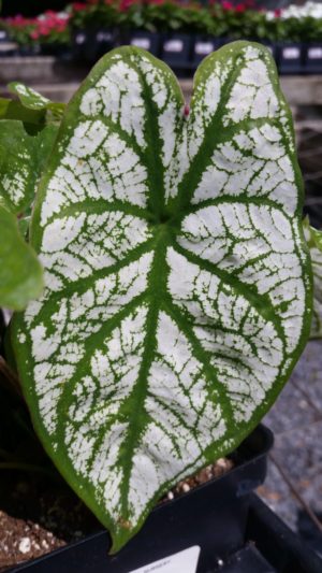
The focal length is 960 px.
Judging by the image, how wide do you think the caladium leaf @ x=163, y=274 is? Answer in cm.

~12.1 cm

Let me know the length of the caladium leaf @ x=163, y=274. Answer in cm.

~21.4 cm

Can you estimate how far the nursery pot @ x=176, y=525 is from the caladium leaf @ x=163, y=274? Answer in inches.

~5.4 in

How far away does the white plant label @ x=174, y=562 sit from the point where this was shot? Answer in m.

~0.476 m

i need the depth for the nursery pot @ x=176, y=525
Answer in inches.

~18.7 in

